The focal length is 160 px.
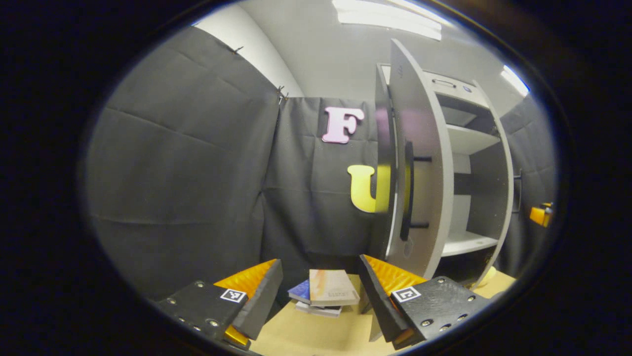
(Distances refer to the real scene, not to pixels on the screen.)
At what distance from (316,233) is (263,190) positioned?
380 millimetres

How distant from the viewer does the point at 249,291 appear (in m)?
0.079

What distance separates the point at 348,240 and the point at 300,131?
0.711 meters

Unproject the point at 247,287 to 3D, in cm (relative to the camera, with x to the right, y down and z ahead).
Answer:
(-5.2, 9.1, 8.5)

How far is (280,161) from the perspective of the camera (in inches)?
32.61

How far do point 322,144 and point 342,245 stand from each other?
61.4cm

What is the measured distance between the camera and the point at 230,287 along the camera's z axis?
3.16 inches

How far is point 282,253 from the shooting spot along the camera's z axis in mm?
774

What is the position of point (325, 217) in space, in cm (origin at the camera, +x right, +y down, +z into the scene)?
(4.7, 20.8, 78.0)

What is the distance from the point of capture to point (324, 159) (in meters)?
0.815

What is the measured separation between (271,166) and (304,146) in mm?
222

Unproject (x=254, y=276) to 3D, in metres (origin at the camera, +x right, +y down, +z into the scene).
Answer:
(-0.053, 0.092, 0.105)

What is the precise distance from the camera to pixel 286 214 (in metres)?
0.800

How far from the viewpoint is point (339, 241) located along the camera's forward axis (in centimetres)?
75.7

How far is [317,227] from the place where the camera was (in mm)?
779

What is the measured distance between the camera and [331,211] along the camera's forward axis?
0.779 meters

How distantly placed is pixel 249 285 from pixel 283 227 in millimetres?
740

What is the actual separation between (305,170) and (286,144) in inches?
7.86
